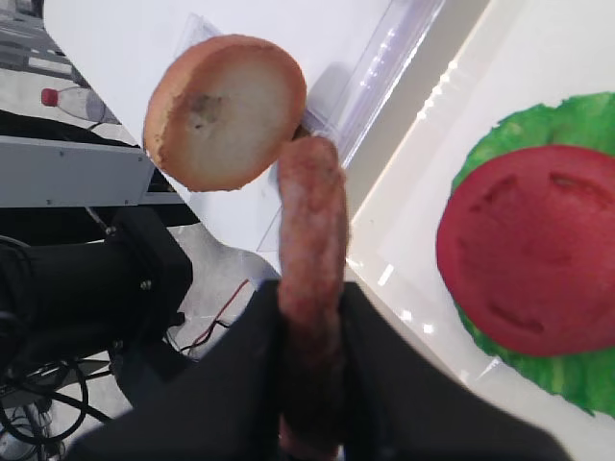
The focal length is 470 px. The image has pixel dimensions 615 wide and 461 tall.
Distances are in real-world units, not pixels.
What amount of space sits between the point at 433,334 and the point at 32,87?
3.411m

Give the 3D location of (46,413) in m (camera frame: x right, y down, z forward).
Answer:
(-2.018, 1.514, 3.618)

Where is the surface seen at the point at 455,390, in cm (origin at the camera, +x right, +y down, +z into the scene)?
(2.2, 2.6, 7.1)

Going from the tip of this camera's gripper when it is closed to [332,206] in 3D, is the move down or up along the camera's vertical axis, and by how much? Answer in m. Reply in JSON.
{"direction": "up", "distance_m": 0.027}

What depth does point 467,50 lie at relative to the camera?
23.2cm

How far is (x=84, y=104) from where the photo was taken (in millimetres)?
960

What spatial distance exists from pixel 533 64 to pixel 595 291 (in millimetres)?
104

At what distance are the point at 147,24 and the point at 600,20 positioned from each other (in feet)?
1.165

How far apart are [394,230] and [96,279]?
10.07 inches

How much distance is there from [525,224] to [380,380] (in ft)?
0.450

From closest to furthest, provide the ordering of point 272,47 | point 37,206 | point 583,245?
point 583,245, point 272,47, point 37,206

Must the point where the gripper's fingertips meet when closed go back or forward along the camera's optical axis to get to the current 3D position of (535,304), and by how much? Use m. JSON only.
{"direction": "forward", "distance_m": 0.061}

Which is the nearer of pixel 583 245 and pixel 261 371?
pixel 261 371

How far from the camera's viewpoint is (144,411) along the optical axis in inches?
2.51

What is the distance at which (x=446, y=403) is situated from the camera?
66 millimetres

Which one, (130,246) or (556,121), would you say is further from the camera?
(130,246)

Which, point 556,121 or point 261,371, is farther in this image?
point 556,121

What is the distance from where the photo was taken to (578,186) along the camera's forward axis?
0.176m

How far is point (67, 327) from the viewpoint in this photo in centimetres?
37.0

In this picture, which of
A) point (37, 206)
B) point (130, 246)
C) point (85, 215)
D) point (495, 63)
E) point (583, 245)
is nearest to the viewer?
point (583, 245)

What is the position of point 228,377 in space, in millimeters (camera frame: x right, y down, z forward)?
(-13, 26, 74)

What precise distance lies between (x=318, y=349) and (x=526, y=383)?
0.160m

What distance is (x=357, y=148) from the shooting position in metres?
0.248

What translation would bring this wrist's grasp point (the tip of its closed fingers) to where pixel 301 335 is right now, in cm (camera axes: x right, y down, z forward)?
(-0.1, 0.0, -2.4)

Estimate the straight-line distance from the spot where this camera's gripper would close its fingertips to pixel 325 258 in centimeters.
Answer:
2.9

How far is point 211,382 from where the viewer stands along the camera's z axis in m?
0.073

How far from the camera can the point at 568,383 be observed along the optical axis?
0.182 m
